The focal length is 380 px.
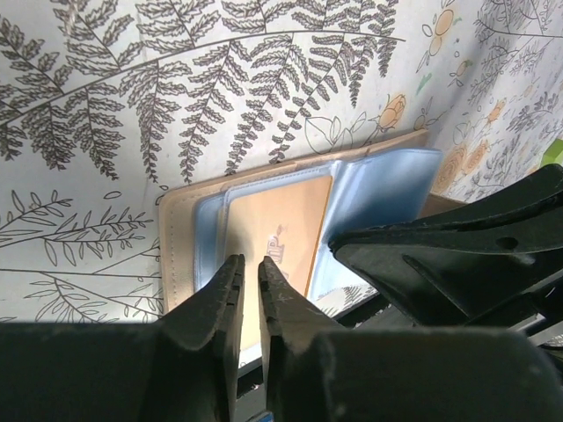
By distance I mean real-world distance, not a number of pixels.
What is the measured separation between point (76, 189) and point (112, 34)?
4.1 cm

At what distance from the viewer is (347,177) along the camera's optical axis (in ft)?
0.590

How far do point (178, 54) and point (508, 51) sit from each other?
223 millimetres

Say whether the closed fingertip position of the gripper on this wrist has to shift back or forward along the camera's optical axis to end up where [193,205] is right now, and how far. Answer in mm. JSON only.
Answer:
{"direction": "back", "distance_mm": 19}

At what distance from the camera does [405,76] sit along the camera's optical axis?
0.178 metres

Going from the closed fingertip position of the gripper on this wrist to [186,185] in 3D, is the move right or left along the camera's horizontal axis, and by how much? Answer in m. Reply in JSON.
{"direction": "left", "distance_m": 0.019}

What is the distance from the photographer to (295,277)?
194 millimetres

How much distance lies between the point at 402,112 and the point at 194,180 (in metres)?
0.119

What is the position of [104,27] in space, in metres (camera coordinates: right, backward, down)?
(-0.040, -0.083, -0.042)

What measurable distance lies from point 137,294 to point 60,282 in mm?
30

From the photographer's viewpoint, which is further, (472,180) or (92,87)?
(472,180)

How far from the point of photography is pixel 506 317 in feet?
0.615

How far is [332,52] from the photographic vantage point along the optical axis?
0.451 feet

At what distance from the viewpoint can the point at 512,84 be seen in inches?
10.82

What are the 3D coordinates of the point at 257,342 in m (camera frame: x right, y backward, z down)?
(-0.014, -0.216, 0.076)

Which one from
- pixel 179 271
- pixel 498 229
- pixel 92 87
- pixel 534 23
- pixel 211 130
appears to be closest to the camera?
pixel 92 87

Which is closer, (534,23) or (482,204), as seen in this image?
(482,204)

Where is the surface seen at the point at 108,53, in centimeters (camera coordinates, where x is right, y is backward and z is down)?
(-4.1, -8.7, -3.7)

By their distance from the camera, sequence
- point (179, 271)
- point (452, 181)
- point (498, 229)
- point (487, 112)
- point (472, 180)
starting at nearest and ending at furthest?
point (179, 271), point (498, 229), point (487, 112), point (452, 181), point (472, 180)

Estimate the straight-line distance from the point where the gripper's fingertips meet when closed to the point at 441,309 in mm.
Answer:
123

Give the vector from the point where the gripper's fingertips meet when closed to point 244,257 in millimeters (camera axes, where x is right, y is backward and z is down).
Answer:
(-2, -1, -2)

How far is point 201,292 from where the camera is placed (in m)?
0.100

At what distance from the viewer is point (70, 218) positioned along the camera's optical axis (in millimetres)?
101

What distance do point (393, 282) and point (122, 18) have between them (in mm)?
177

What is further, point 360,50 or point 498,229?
point 498,229

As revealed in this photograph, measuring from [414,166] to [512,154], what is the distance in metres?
0.224

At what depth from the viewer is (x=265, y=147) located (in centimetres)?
13.9
